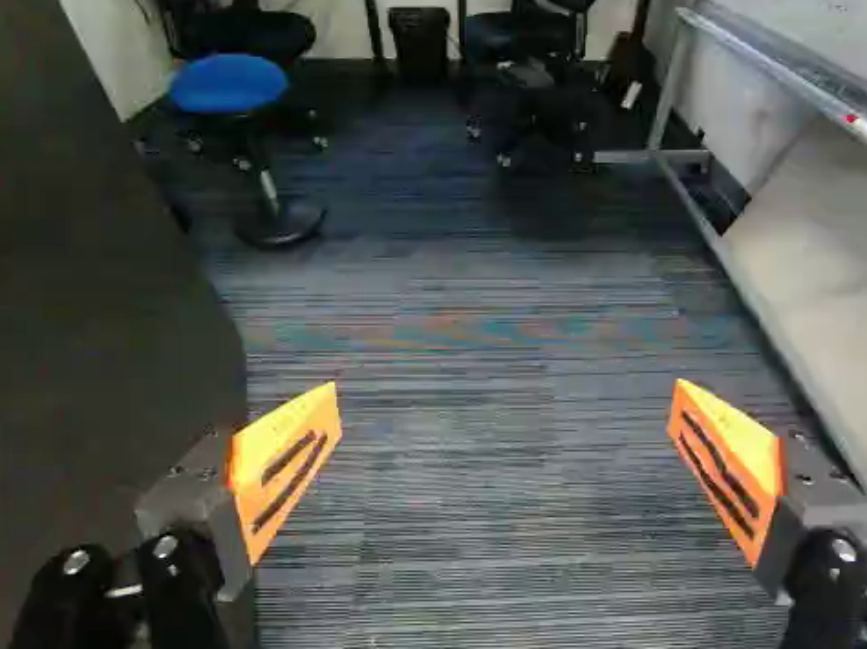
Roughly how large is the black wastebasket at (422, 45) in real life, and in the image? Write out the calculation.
Real size ≈ 30.4 cm
Endpoints: (396, 45), (445, 45)
Size in pixels = 445 - 396 = 49 px
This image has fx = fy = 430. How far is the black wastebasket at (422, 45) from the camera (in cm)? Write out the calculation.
Distance from the camera = focal length * real size / size in pixels = 430 * 30.4 / 49 = 266.8 cm
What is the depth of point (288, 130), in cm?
226.3
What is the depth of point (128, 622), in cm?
10.4
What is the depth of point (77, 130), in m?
0.601
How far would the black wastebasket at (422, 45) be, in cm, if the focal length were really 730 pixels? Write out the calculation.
Distance from the camera = focal length * real size / size in pixels = 730 * 30.4 / 49 = 452.9 cm
